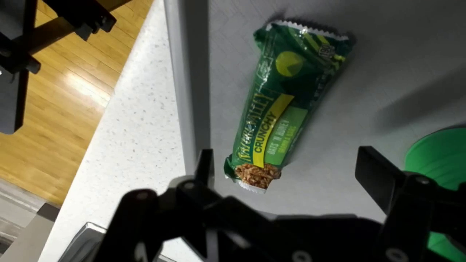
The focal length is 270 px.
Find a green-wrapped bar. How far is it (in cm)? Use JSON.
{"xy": [271, 105], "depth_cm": 16.0}
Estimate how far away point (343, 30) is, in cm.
14.9
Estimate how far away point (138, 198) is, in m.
0.106
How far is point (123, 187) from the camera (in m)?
0.327
